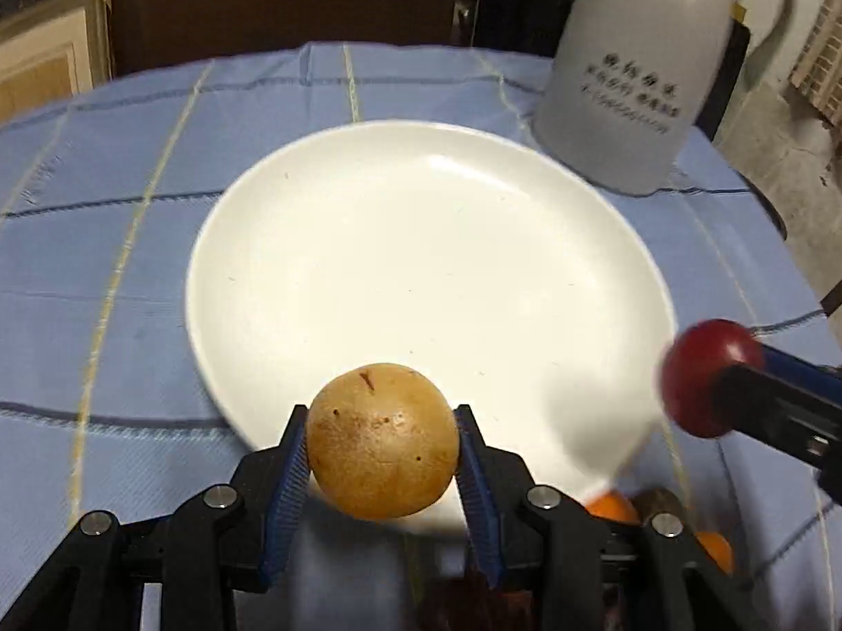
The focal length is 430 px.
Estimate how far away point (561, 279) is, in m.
0.24
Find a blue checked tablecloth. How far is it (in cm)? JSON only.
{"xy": [43, 308], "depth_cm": 20.6}
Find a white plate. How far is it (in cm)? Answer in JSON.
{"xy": [428, 246], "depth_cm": 25.0}
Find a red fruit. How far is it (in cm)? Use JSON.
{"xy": [707, 384], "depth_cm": 9.9}
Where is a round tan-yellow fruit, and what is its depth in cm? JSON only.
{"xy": [384, 442], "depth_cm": 9.5}
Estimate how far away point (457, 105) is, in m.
0.36
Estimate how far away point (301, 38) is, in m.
0.84
